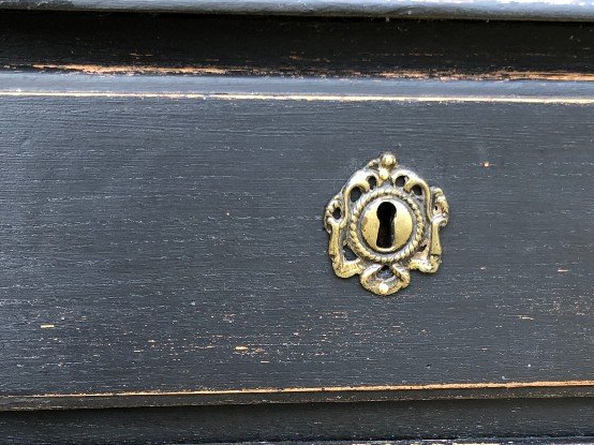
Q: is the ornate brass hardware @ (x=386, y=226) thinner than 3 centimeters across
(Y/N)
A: N
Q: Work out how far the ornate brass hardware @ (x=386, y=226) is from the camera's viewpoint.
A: 67.0 centimeters
